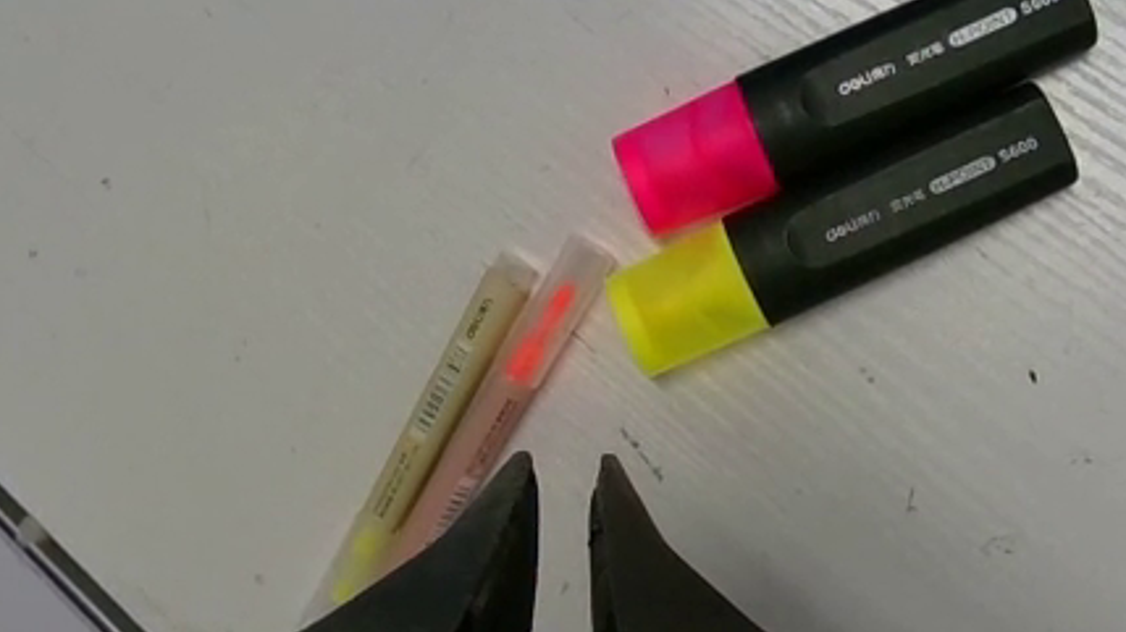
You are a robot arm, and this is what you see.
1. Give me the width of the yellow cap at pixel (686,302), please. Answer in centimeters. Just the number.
3.0
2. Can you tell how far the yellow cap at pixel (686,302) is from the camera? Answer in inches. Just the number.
9.2
